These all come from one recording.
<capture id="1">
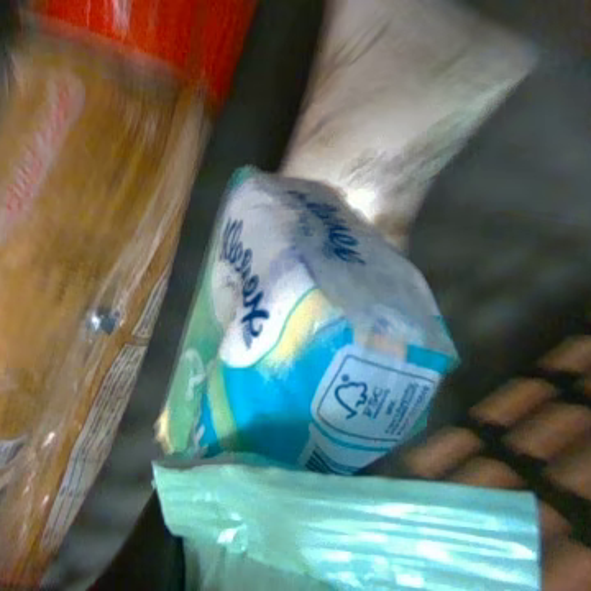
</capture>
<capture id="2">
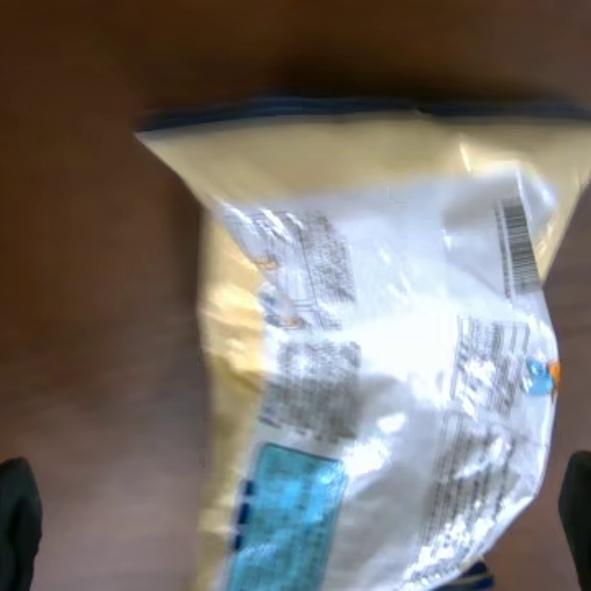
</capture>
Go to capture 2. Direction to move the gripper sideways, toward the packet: right.
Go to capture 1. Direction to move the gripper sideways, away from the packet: right.
